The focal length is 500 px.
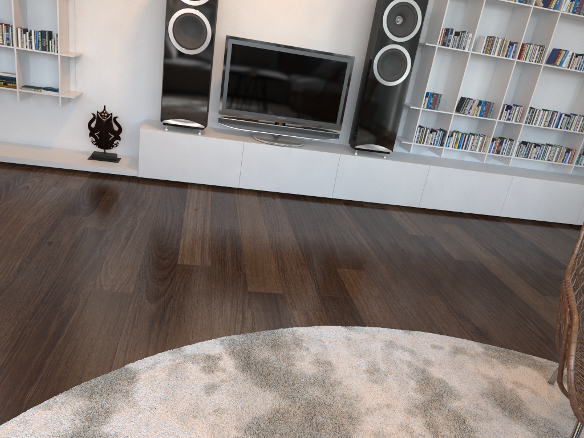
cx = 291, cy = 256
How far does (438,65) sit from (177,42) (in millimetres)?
1797

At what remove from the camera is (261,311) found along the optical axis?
1959 mm

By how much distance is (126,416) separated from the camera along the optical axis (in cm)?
133

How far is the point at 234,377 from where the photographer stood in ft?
5.07

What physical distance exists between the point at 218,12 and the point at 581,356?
9.26 feet

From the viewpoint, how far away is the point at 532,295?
99.3 inches

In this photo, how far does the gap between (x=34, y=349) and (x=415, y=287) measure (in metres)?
1.61

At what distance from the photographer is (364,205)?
3497mm

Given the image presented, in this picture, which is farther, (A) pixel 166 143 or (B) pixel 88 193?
(A) pixel 166 143

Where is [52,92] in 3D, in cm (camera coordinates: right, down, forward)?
(-145, -100, 307)

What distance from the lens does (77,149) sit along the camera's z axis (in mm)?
3422

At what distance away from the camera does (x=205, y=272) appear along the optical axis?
2.19 metres

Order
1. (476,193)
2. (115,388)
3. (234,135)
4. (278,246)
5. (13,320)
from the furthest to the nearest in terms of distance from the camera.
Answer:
(476,193), (234,135), (278,246), (13,320), (115,388)

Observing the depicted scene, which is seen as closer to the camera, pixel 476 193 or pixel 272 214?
pixel 272 214

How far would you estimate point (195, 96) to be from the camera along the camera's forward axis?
308cm

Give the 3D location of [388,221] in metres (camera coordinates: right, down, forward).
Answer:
(0.62, -0.23, 3.25)

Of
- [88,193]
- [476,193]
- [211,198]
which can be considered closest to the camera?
[88,193]

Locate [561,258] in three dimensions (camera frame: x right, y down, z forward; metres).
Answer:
(1.67, 0.01, 3.12)

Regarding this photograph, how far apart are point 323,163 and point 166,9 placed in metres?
1.30

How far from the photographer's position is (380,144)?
11.1ft

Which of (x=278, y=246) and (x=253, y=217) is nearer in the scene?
(x=278, y=246)

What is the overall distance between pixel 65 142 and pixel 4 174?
0.58 metres

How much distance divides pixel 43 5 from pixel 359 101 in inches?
79.7
